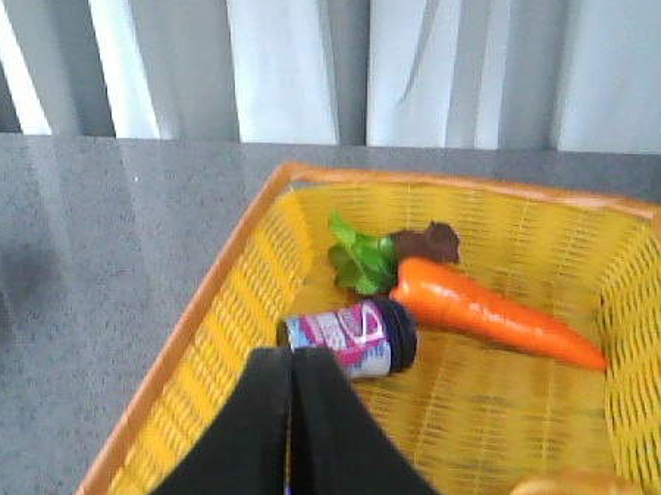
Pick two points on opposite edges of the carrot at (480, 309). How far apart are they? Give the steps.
True size ≈ 13.0 cm
Edges: (398, 282), (597, 348)
Size in the image = √((597 - 398)² + (348 - 282)²) = 210 px
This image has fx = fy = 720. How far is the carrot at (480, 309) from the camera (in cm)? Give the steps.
Distance = focal length · true size / size in the image = 720 · 13.0 / 210 = 44.6 cm
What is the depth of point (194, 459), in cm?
8.0
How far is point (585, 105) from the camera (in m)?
0.665
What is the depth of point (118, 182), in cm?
69.2
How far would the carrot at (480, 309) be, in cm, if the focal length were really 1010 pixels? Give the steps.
Distance = focal length · true size / size in the image = 1010 · 13.0 / 210 = 62.5 cm
